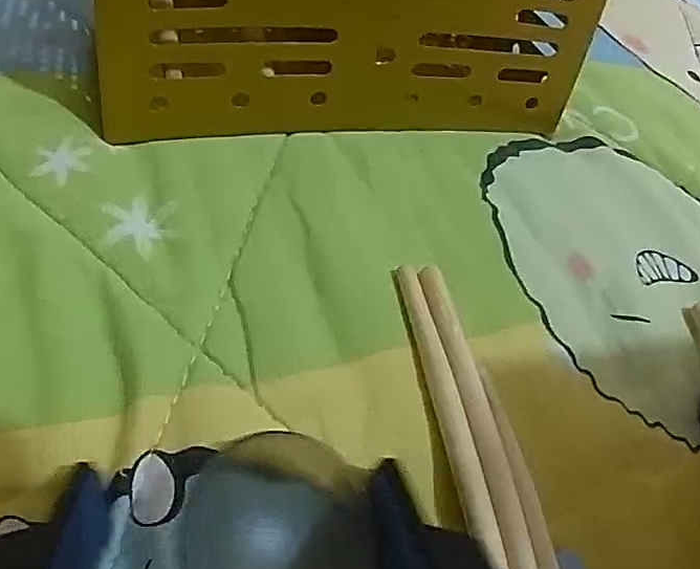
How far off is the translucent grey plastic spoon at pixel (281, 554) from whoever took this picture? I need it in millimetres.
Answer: 111 millimetres
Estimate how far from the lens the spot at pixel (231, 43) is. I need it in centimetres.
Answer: 15.7 centimetres
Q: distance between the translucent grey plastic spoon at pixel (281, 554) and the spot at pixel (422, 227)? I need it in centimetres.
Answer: 9.1 centimetres
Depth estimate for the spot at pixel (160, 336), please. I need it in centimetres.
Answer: 13.3 centimetres
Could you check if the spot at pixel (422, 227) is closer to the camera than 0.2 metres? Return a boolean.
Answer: True
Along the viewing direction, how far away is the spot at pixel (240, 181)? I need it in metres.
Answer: 0.166 metres
